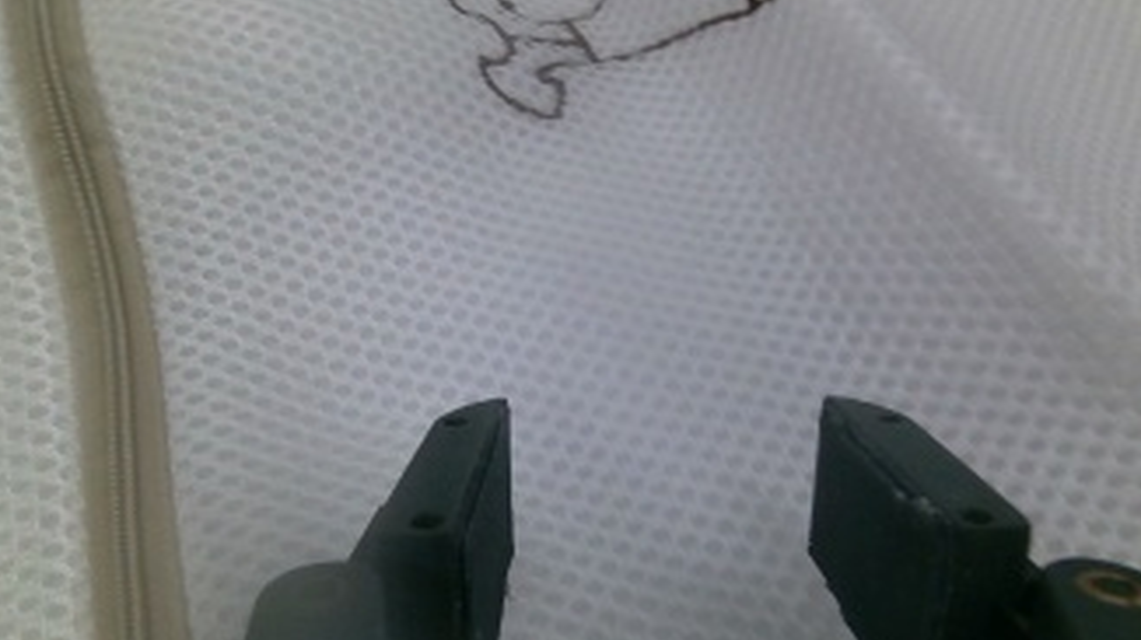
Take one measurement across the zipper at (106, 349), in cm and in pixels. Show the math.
Actual span ≈ 1.6 cm
Endpoints: (73, 354), (156, 342)
Span in the image = √((156 − 73)² + (354 − 342)²) = 84 px
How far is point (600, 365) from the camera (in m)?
0.151
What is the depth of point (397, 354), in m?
0.151
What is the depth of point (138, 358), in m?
0.150
